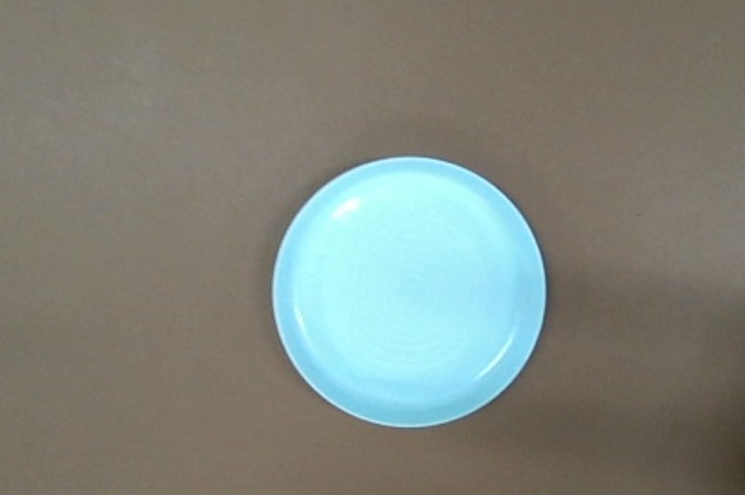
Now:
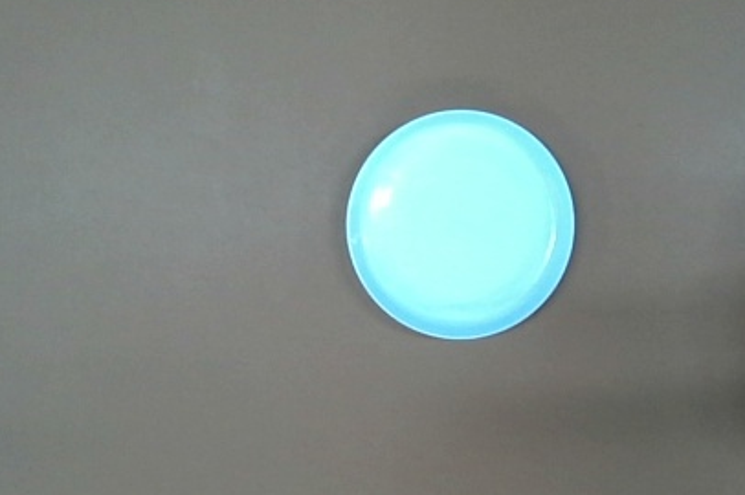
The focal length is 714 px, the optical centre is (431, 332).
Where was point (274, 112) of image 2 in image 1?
[210, 116]
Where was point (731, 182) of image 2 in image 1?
[725, 296]
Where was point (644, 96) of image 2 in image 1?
[649, 181]
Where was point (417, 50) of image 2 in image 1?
[396, 76]
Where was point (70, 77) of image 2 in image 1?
out of view
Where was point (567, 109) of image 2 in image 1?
[559, 179]
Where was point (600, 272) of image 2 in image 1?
[562, 372]
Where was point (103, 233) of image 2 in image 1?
out of view
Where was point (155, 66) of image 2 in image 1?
[70, 31]
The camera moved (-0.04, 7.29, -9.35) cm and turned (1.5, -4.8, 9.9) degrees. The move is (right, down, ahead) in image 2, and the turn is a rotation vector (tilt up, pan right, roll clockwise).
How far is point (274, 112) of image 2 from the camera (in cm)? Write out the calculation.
Same point in image 1: (210, 116)
Lens distortion: small
Corrected for the turn = (210, 116) rotated by (-1.5, 4.8, -9.9) degrees = (244, 176)
Shift in y = 176 − 112 = 64 px
Pixels from centre = 176 − 332 = -156 px
Depth = (focal length × move down − pixels from centre × move ahead) ÷ shift = (714 × 7.29 − (-156) × (-9.35)) ÷ 64 = (5205.06 − 1458.6) ÷ 64 = 3746.46 ÷ 64 = 58.5 cm
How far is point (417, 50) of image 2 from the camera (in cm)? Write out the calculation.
Same point in image 1: (396, 76)
Lens distortion: small
Corrected for the turn = (396, 76) rotated by (-1.5, 4.8, -9.9) degrees = (414, 102)
Shift in y = 102 − 50 = 52 px
Pixels from centre = 102 − 332 = -230 px
Depth = (focal length × move down − pixels from centre × move ahead) ÷ shift = (714 × 7.29 − (-230) × (-9.35)) ÷ 52 = (5205.06 − 2150.5) ÷ 52 = 3054.56 ÷ 52 = 58.7 cm
